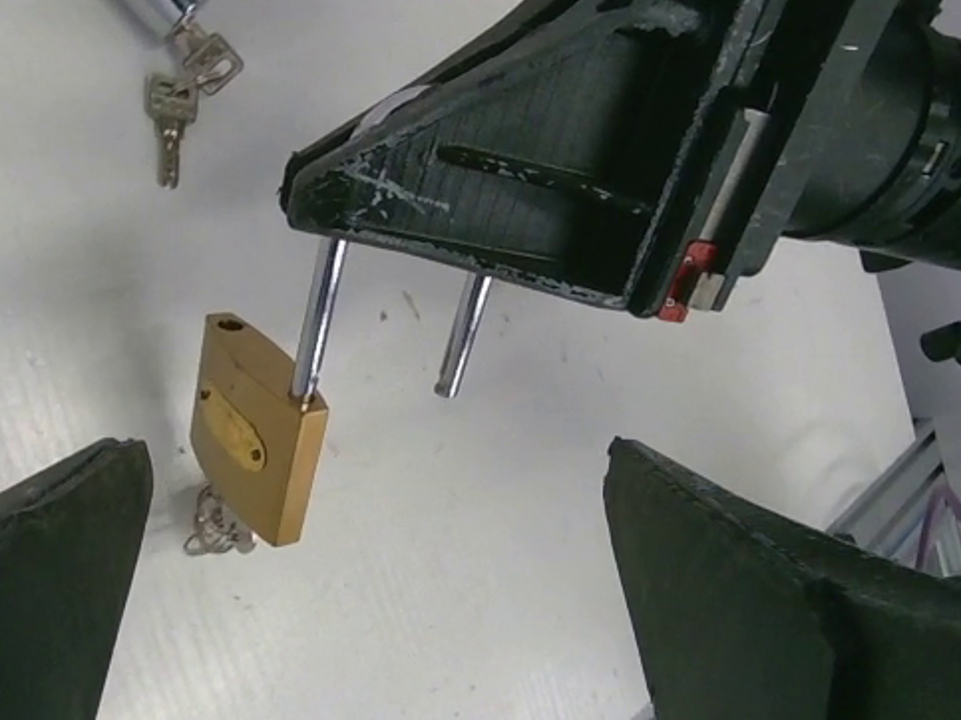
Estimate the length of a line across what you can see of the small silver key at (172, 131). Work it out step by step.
Physical size ≈ 3.9 cm
Edge pixels: (172, 78), (172, 187)
Size in pixels = 187 − 78 = 109 px
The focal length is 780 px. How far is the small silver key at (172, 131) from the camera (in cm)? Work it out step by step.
Depth = focal length × physical size ÷ size in pixels = 780 × 3.9 ÷ 109 = 27.9 cm
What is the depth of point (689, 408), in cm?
44.9
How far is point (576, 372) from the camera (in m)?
0.394
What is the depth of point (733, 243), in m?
0.169
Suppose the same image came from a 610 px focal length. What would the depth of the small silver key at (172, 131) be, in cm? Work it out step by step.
Depth = focal length × physical size ÷ size in pixels = 610 × 3.9 ÷ 109 = 21.8 cm
